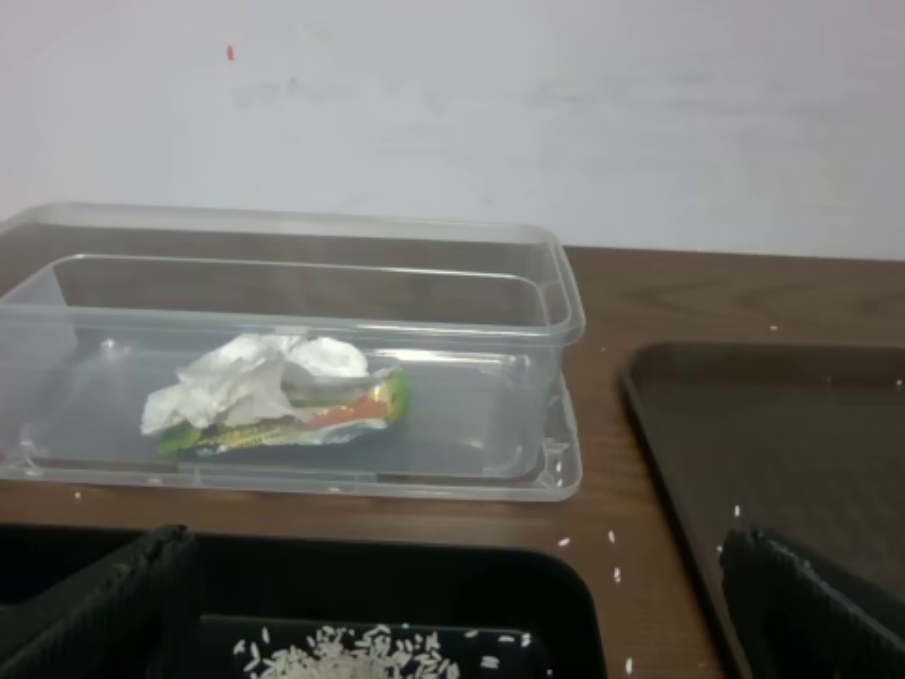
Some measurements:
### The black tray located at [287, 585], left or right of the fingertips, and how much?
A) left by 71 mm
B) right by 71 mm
A

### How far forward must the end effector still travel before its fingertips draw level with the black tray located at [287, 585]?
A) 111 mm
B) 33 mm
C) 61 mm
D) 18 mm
A

